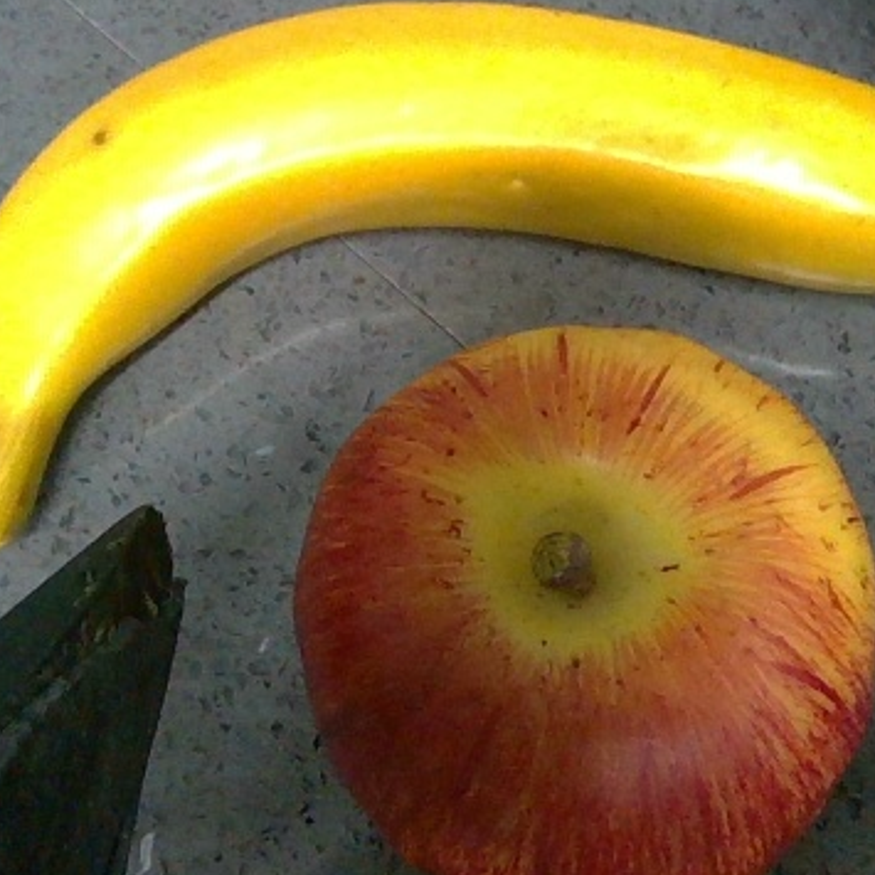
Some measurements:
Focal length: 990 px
**Which way should you move, and how far in each direction, so you point directly at the red apple at <582, 605> (centimeters)? Roughly is fine.**
right 0 centimeters, down 1 centimeter

